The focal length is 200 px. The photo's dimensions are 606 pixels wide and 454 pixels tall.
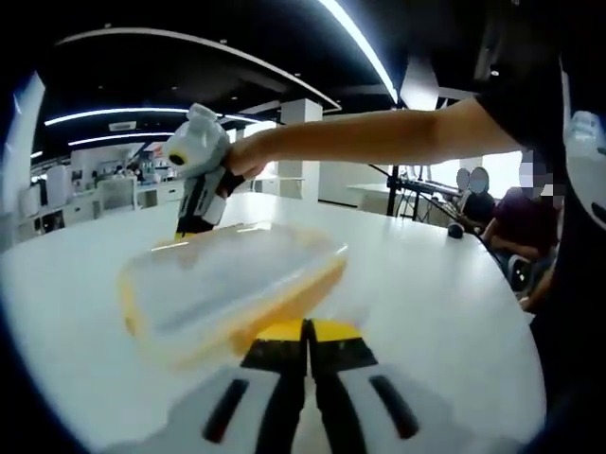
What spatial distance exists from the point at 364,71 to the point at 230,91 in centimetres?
291.6

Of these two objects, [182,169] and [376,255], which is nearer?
[182,169]

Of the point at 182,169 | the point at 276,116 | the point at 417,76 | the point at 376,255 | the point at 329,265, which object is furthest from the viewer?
the point at 276,116

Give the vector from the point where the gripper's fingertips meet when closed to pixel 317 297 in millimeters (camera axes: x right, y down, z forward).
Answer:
(11, 4, 21)

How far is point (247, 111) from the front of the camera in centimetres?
509.3

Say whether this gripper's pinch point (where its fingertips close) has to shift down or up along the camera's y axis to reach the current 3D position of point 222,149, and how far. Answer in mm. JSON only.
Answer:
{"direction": "up", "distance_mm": 146}

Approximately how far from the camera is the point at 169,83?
7.952 feet

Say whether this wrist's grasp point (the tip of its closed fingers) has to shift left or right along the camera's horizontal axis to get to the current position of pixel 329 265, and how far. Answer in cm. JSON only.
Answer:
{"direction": "right", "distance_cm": 2.1}

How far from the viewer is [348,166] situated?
5158mm

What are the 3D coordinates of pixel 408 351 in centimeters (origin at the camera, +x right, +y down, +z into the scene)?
(9.8, 12.1, 14.5)

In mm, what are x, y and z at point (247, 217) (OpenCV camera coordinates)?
(-181, -27, 596)

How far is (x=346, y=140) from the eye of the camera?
9.50 inches

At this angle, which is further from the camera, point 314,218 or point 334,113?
point 334,113

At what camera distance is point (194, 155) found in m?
0.197

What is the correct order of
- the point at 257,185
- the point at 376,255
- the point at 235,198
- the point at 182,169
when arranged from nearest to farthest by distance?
the point at 182,169, the point at 376,255, the point at 235,198, the point at 257,185

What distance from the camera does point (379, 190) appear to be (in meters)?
2.177

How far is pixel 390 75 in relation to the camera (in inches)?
99.23

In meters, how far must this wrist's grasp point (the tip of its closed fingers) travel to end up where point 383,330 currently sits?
0.115

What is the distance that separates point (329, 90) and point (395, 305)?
4839 millimetres

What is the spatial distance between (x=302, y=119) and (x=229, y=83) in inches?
74.06

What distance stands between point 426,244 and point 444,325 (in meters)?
0.316

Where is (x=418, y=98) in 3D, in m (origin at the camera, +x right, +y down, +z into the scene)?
(0.527, -0.600, 0.688)

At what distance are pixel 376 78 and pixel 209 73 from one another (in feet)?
10.481

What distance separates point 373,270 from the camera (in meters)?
0.309

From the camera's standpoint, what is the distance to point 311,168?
15.383 feet

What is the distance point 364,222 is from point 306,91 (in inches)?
178.56
